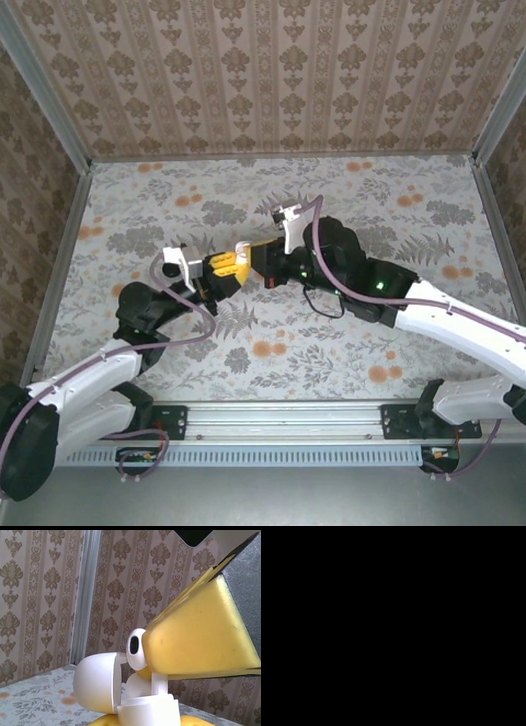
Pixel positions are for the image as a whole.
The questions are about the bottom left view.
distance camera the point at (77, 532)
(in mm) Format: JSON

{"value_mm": 841}

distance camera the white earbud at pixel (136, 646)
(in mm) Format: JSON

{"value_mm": 92}

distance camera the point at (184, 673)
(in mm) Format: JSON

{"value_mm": 85}

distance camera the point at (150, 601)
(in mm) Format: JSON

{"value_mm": 818}

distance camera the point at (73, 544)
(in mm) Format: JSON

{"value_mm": 837}

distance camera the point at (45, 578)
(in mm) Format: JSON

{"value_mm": 771}

